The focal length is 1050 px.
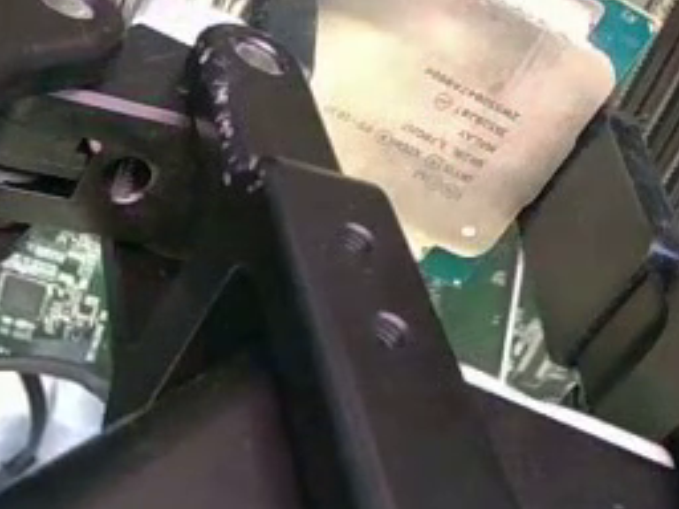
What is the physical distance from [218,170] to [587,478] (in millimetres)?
42

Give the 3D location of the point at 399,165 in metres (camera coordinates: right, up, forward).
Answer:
(0.008, 0.013, 0.148)

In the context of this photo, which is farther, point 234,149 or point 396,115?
point 396,115

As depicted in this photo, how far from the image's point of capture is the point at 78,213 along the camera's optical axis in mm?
105

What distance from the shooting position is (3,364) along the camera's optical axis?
0.277 m

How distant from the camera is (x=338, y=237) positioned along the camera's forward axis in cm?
8.5

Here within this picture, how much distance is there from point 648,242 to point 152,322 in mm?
60

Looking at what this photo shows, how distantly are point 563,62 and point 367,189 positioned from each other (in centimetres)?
5.7

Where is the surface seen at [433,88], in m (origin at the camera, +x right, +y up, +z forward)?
(0.013, 0.023, 0.141)

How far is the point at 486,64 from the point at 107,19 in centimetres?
5.6

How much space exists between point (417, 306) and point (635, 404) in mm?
41

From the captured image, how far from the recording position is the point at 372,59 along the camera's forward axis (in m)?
0.139

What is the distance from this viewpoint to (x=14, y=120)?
98 mm

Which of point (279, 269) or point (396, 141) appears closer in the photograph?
point (279, 269)

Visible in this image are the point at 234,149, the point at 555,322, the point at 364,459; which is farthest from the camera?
the point at 555,322

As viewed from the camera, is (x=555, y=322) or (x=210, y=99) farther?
(x=555, y=322)

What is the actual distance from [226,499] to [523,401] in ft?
0.109

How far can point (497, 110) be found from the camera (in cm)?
14.3

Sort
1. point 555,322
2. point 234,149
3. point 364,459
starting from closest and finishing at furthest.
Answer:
point 364,459 < point 234,149 < point 555,322

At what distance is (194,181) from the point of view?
0.105 meters

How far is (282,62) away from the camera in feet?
0.367

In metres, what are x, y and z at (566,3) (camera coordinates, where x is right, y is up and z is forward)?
(0.030, 0.033, 0.136)

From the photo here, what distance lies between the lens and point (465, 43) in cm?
13.8
